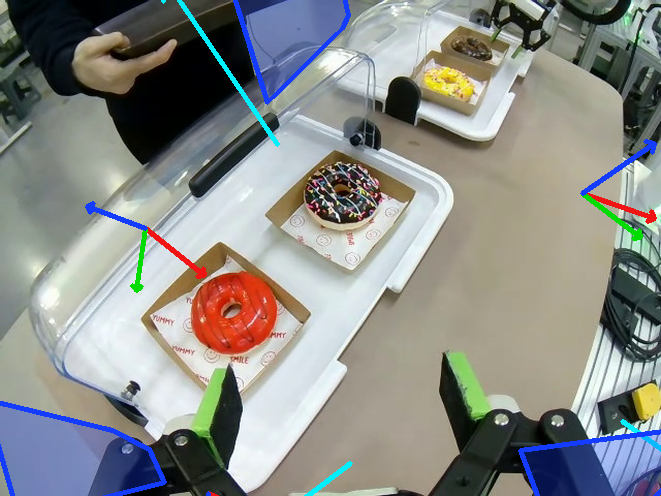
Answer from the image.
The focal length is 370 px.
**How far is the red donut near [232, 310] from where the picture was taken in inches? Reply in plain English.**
15.2 inches, roughly.

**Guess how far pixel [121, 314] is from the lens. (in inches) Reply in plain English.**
Depth: 15.8 inches.

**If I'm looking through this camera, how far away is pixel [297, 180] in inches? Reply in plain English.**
The depth is 19.9 inches.

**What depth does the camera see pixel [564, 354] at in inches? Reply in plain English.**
Estimated at 14.9 inches.

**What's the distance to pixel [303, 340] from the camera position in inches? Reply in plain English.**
Somewhere near 15.4 inches.

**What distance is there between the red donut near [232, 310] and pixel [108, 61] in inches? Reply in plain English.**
About 11.5 inches.

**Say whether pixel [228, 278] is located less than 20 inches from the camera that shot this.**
Yes

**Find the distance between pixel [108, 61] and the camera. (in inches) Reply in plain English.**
Approximately 11.5 inches.

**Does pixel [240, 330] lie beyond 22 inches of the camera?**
No

